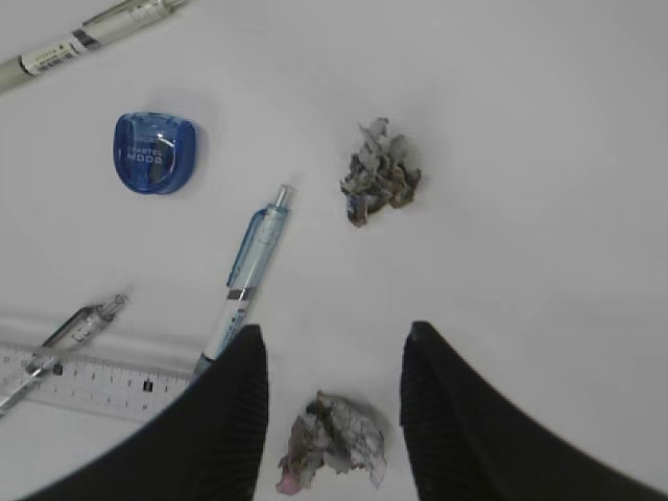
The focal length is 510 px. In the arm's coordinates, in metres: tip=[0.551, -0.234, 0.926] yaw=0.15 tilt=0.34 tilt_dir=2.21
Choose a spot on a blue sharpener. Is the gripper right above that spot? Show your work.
Blue sharpener: at (154, 153)
Going straight down, the gripper lands at: (370, 245)
Offset right in the picture ≈ -0.104 m
Offset up in the picture ≈ 0.045 m
Picture right, in the arm's axes = (cos(yaw), sin(yaw)) = (cos(0.15), sin(0.15)) = (0.989, 0.149)
Picture up, in the arm's axes = (-sin(yaw), cos(yaw)) = (-0.149, 0.989)
Move = offset right × picture right + offset up × picture up = -0.104 × (0.989, 0.149) + 0.045 × (-0.149, 0.989) = (-0.110, 0.029) m
Goal = tip + move = (0.551, -0.234) + (-0.110, 0.029) = (0.441, -0.205) m
Distance to move = √((-0.110)² + 0.029²) = 0.114 m
Lined up (within 0.02 m)? 0.114 ≥ 0.02, so no
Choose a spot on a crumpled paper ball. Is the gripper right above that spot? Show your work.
Crumpled paper ball: at (332, 454)
Going straight down, the gripper lands at: (370, 245)
Offset right in the picture ≈ -0.015 m
Offset up in the picture ≈ -0.096 m
Picture right, in the arm's axes = (cos(yaw), sin(yaw)) = (cos(0.15), sin(0.15)) = (0.989, 0.149)
Picture up, in the arm's axes = (-sin(yaw), cos(yaw)) = (-0.149, 0.989)
Move = offset right × picture right + offset up × picture up = -0.015 × (0.989, 0.149) + (-0.096) × (-0.149, 0.989) = (-0.001, -0.097) m
Goal = tip + move = (0.551, -0.234) + (-0.001, -0.097) = (0.550, -0.331) m
Distance to move = √((-0.001)² + (-0.097)²) = 0.097 m
Lined up (within 0.02 m)? 0.097 ≥ 0.02, so no
